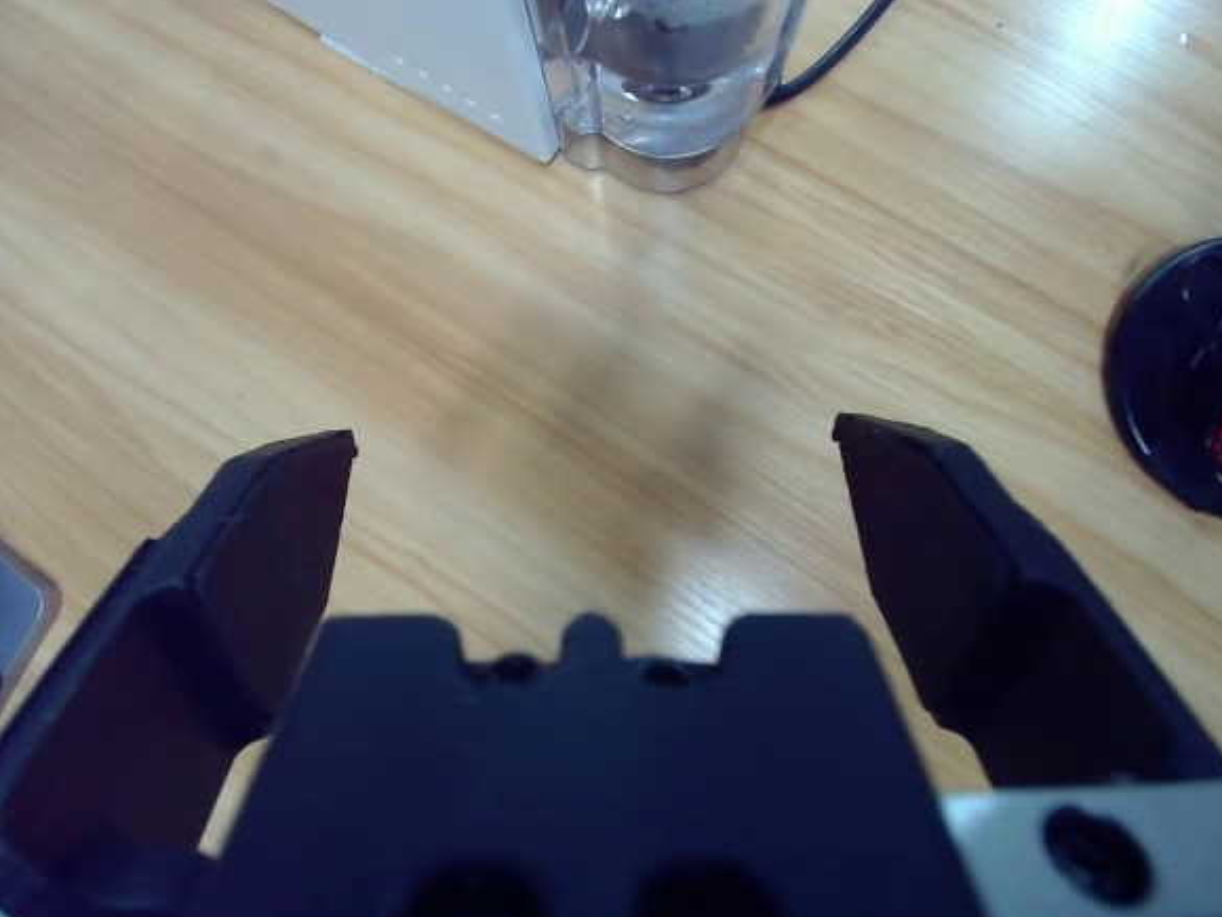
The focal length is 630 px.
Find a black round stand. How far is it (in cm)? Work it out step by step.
Location: (1187, 376)
Endpoints: (1173, 254), (1173, 496)
Apparent size = 496 - 254 = 242 px
Real size: about 9.2 cm
Depth = focal length * real size / apparent size = 630 * 9.2 / 242 = 24.0 cm
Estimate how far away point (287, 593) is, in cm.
9.3
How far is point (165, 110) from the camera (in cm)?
28.9
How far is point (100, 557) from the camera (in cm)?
27.2
